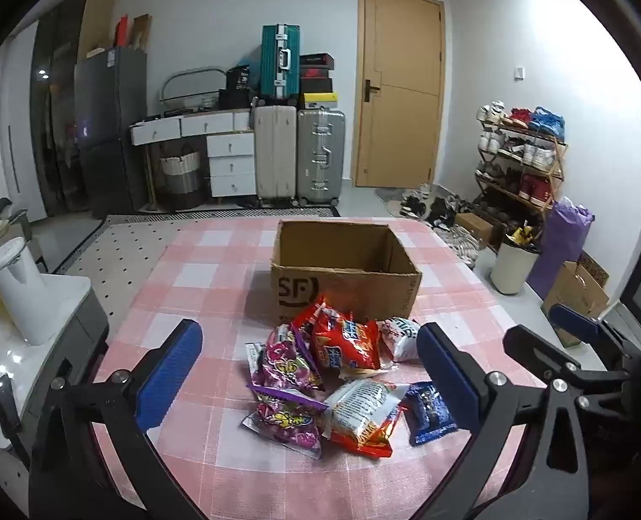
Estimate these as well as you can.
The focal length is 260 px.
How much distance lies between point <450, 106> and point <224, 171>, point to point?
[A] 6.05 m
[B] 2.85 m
B
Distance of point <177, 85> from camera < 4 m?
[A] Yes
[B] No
A
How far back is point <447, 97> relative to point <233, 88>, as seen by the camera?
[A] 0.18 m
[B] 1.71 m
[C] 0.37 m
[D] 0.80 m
D
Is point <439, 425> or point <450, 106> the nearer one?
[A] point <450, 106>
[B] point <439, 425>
B
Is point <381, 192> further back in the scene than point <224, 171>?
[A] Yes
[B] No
A
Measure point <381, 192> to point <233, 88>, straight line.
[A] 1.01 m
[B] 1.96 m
B
